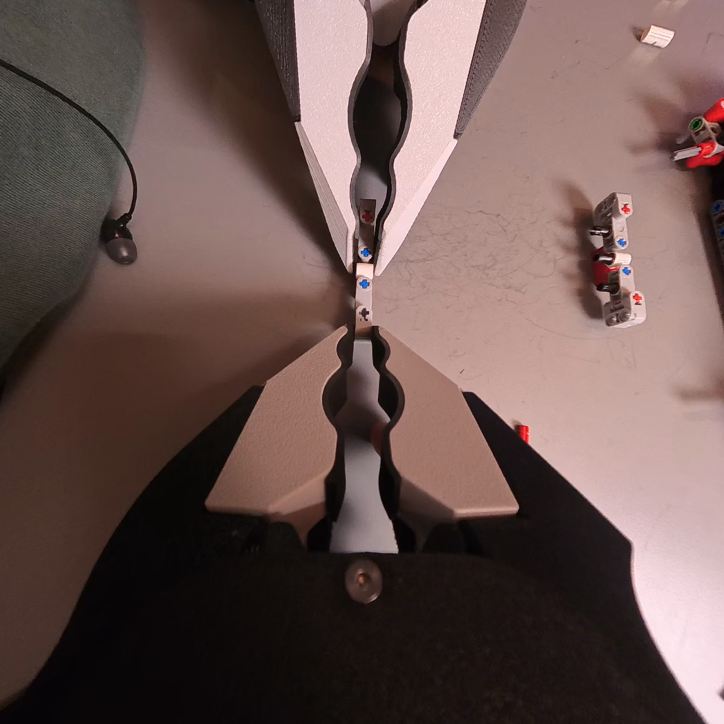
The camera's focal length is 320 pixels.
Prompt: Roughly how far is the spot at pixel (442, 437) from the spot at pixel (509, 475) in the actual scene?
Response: 1.7 cm

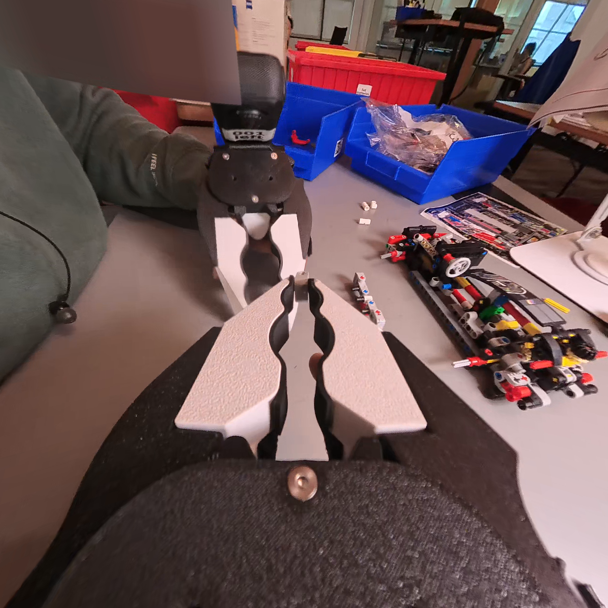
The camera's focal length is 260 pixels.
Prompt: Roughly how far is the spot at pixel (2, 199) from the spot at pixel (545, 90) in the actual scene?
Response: 397.9 cm

